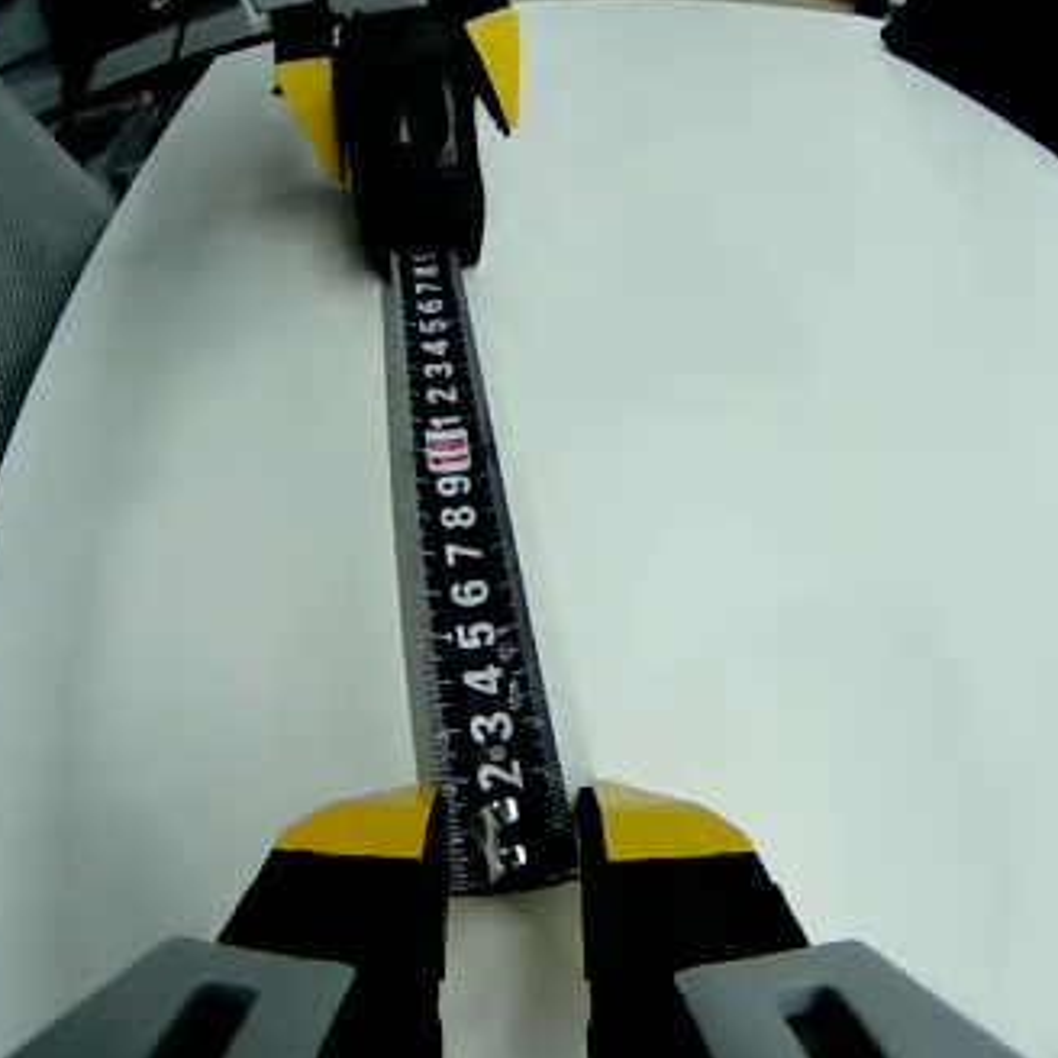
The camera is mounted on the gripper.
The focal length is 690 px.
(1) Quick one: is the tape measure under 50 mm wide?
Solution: yes
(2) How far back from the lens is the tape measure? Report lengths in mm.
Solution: About 144 mm from the camera.
